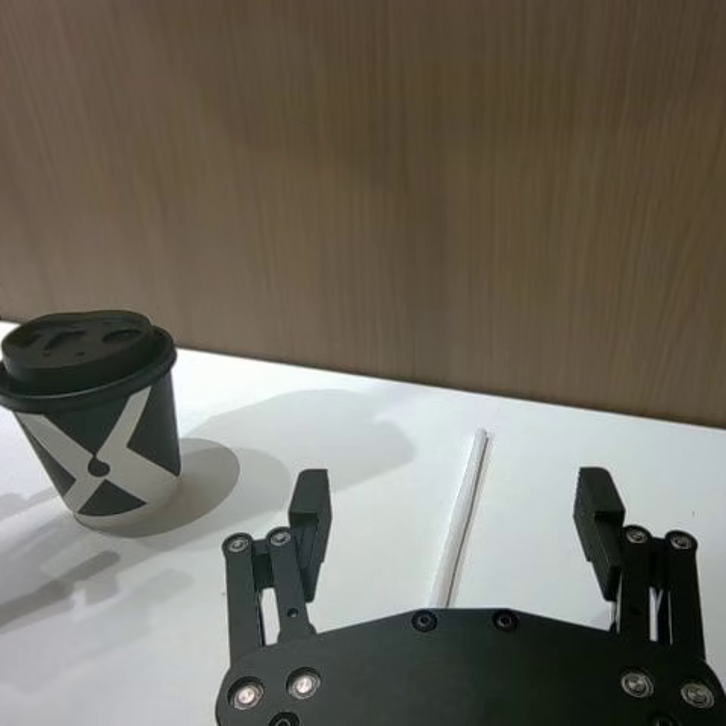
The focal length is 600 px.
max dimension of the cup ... 119 millimeters
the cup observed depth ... 286 millimeters
